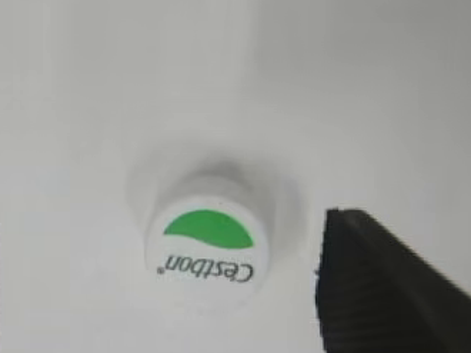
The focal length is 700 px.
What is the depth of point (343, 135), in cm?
16.1
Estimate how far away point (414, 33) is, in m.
0.15
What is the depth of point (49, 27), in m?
0.17
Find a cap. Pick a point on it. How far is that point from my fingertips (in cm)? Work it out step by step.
Where the fingertips would meet: pixel (157, 264), depth ≈ 12.1 cm
Cap: pixel (210, 237), depth ≈ 16.4 cm
Forward = object depth - fingertip depth = 16.4 - 12.1 = 4.3 cm
Right of the fingertips ≈ 1.2 cm
Down from the fingertips ≈ 0.3 cm
Distance = sqrt(forward^2 + right^2 + down^2) = sqrt(4.3^2 + 1.2^2 + 0.3^2) = 4.5 cm
